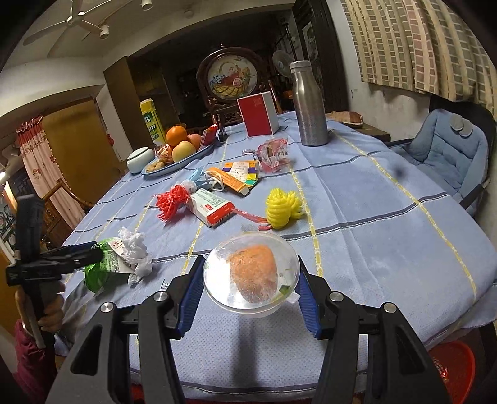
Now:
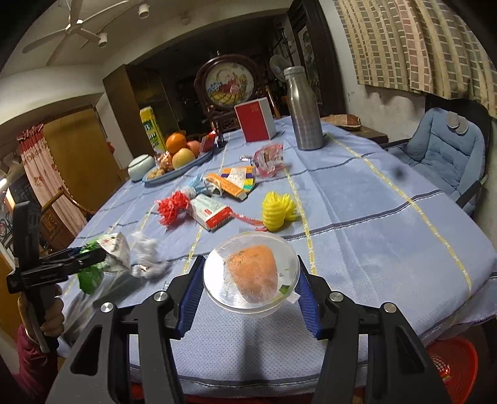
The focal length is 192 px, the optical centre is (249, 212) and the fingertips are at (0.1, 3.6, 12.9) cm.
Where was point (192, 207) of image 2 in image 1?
[192, 201]
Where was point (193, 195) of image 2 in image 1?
[193, 189]
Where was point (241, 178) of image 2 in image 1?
[244, 173]
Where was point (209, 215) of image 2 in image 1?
[210, 210]
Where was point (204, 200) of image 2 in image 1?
[205, 195]
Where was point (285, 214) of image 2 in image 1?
[290, 212]
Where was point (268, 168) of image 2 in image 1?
[271, 163]
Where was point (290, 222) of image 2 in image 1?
[295, 220]
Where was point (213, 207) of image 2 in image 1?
[214, 202]
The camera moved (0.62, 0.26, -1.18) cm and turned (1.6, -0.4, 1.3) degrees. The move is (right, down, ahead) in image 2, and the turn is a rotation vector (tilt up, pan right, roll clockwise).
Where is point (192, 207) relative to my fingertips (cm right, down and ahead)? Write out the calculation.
Same point in image 1: (192, 201)
Lens distortion: small
Corrected for the turn = (192, 201) rotated by (-1.6, 0.4, -1.3) degrees = (193, 208)
Parallax in x = 193 - 192 = 1 px, too small to triangulate
Depth ≈ 32.7 cm
Right of the camera ≈ -10.2 cm
Down from the camera ≈ -0.9 cm
From the fingertips = (right, down, depth) - fingertips = (-10.2, -0.9, 32.7) - (0.1, 3.6, 12.9) = (-10.3, -4.5, 19.8) cm
Would the fingertips close on that exact spot? no
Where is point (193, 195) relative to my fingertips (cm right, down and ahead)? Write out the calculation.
Same point in image 1: (193, 189)
Lens distortion: small
Corrected for the turn = (193, 189) rotated by (-1.6, 0.4, -1.3) degrees = (194, 196)
Parallax in x = 194 - 193 = 1 px, too small to triangulate
Depth ≈ 35.7 cm
Right of the camera ≈ -10.9 cm
Down from the camera ≈ -3.2 cm
From the fingertips = (right, down, depth) - fingertips = (-10.9, -3.2, 35.7) - (0.1, 3.6, 12.9) = (-11.0, -6.8, 22.8) cm
Would the fingertips close on that exact spot? no
